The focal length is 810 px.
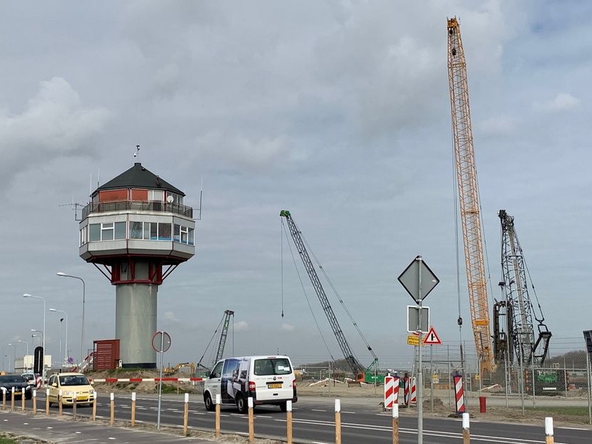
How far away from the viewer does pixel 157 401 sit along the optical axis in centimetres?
4372

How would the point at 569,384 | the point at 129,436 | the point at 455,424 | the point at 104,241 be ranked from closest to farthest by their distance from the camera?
the point at 129,436 < the point at 455,424 < the point at 569,384 < the point at 104,241

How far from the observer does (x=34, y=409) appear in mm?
32594

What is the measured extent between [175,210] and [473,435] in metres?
47.5

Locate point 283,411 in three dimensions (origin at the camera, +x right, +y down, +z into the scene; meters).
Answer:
(-0.49, 7.22, 31.06)

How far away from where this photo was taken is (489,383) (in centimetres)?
6715

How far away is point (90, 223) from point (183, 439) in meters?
46.6

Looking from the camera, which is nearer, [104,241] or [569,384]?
[569,384]

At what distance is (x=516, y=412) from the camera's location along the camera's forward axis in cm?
3058

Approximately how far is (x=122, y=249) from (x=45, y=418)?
112ft

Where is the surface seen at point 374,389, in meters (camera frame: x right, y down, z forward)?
(5.02, 10.67, 52.13)

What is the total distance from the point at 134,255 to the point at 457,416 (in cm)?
3928

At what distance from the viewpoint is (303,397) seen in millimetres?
45215

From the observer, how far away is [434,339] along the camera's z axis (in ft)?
59.1

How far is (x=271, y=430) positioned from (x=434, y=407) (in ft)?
40.9

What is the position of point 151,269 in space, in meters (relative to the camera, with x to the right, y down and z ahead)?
(-11.53, 3.80, 64.64)

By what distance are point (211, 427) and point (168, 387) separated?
118 ft

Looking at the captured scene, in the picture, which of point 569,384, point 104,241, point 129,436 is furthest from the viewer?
point 104,241

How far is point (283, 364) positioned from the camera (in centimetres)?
2905

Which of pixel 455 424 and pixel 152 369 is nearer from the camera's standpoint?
pixel 455 424

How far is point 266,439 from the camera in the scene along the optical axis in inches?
764

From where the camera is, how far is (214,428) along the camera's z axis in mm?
23677
